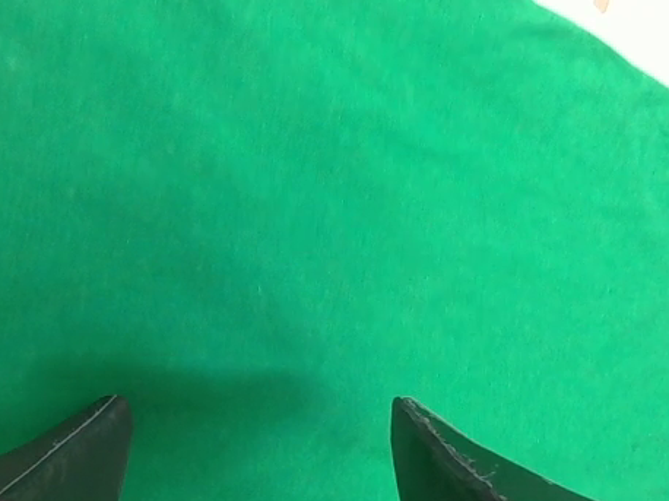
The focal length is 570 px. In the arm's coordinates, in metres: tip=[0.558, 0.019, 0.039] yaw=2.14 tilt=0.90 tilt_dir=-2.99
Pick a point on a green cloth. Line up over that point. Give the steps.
Green cloth: pixel (256, 199)
Spot straight below the gripper: (228, 394)
Offset right in the image ≈ 0.008 m
Offset up in the image ≈ 0.057 m
Image right, in the arm's axes = (cos(yaw), sin(yaw)) = (cos(2.14), sin(2.14)) = (-0.539, 0.842)
Image up, in the arm's axes = (-sin(yaw), cos(yaw)) = (-0.842, -0.539)
Move = offset right × image right + offset up × image up = 0.008 × (-0.539, 0.842) + 0.057 × (-0.842, -0.539) = (-0.052, -0.024) m
Goal = tip + move = (0.558, 0.019) + (-0.052, -0.024) = (0.506, -0.005) m
Length of the move = √((-0.052)² + (-0.024)²) = 0.057 m
Lined up to begin with (within 0.02 m)? 0.057 ≥ 0.02, so no
